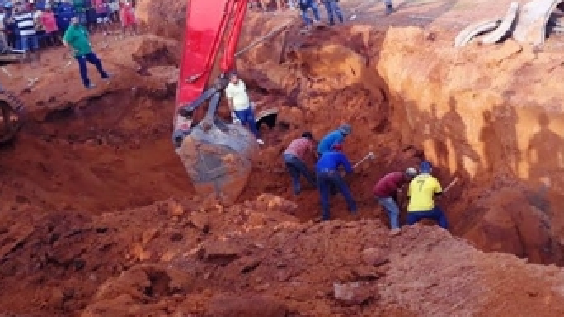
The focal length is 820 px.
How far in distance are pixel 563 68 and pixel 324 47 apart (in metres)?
6.45

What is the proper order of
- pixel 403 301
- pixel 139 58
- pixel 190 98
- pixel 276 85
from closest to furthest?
pixel 403 301 → pixel 190 98 → pixel 276 85 → pixel 139 58

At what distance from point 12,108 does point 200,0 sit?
356cm

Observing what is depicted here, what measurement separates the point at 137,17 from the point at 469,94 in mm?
18415

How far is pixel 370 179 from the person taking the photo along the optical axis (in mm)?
11674

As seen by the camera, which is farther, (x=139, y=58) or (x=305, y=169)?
(x=139, y=58)

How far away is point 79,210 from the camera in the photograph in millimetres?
10323

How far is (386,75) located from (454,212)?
3.73m

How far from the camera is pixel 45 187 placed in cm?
1117

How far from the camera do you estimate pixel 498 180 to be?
31.9 feet

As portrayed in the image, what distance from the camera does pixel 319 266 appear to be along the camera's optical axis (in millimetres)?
6827

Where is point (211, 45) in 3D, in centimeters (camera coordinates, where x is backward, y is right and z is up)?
(-998, -84, 137)

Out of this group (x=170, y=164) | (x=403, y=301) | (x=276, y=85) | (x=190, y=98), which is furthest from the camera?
(x=276, y=85)

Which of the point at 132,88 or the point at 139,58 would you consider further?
the point at 139,58

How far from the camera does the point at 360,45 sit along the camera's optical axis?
14.8 metres

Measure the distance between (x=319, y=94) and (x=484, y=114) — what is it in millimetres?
4374

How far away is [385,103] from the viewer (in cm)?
1329

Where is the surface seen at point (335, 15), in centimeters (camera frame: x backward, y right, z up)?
(-1744, 114, 306)

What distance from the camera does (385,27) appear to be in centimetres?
1517

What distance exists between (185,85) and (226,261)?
12.2 ft

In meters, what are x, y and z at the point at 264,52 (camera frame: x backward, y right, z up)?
(-16.76, -0.35, 2.17)

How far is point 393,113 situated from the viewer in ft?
42.5
